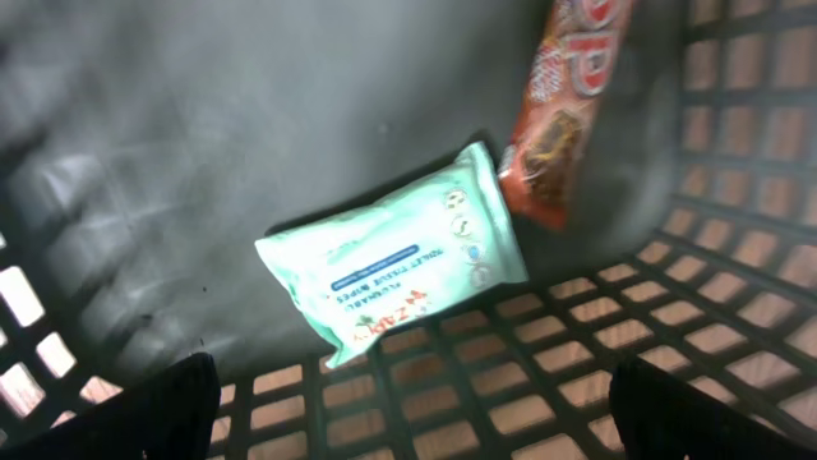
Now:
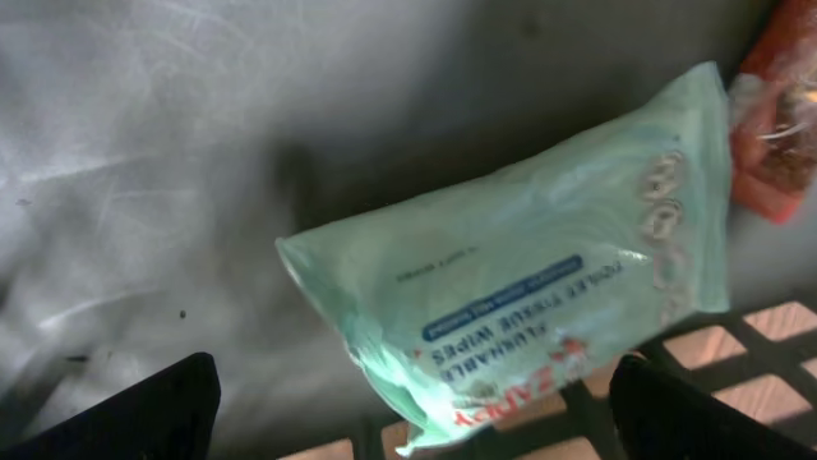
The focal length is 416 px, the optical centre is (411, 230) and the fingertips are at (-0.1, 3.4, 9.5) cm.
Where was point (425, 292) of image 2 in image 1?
[331, 264]
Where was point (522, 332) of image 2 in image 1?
[387, 287]
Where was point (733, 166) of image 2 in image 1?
[503, 195]
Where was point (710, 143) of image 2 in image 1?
[480, 183]
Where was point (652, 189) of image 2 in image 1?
[452, 207]
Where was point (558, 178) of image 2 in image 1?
[398, 203]
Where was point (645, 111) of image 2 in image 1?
[444, 169]
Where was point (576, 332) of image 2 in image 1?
[419, 287]
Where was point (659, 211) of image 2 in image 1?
[461, 220]
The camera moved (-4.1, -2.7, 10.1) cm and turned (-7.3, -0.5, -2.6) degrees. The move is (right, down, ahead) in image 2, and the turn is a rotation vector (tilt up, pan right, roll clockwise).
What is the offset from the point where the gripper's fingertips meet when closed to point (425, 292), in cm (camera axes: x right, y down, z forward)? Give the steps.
Same point in image 1: (331, 264)
Lens distortion: small
Without the rotation = (331, 264) rotated by (7.3, 0.5, 2.6) degrees = (335, 207)
Disparity in x = 335 - 425 = -90 px
Pixels from centre = 335 - 411 = -76 px
Depth = (focal length · move right - pixels from centre · move ahead) / disparity = (416 · (-4.1) - (-76) · 10.1) / (-90) = (-1705.6 - (-767.6)) / (-90) = -938 / (-90) = 10.4 cm
Right of the camera = (x - centre x) · depth / focal length = (425 - 411) · 10.4 / 416 = 0.3 cm
Down from the camera = (y - centre y) · depth / focal length = (292 - 230) · 10.4 / 416 = 1.6 cm
Offset = (right, down, depth) - fingertips = (0.3, 1.6, 10.4) - (-0.1, 3.4, 9.5) = (0.4, -1.8, 0.9) cm
If I closed now, would that point be between the fingertips? no
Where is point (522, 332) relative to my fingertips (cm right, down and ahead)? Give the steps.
Same point in image 1: (387, 287)
Lens distortion: small
Without the rotation = (387, 287) rotated by (7.3, 0.5, 2.6) degrees = (390, 233)
Disparity in x = 390 - 522 = -132 px
Pixels from centre = 390 - 411 = -21 px
Depth = (focal length · move right - pixels from centre · move ahead) / disparity = (416 · (-4.1) - (-21) · 10.1) / (-132) = (-1705.6 - (-212.1)) / (-132) = -1493.5 / (-132) = 11.3 cm
Right of the camera = (x - centre x) · depth / focal length = (522 - 411) · 11.3 / 416 = 3.0 cm
Down from the camera = (y - centre y) · depth / focal length = (332 - 230) · 11.3 / 416 = 2.8 cm
Offset = (right, down, depth) - fingertips = (3.0, 2.8, 11.3) - (-0.1, 3.4, 9.5) = (3.1, -0.6, 1.8) cm
If I closed now, would that point be between the fingertips? no
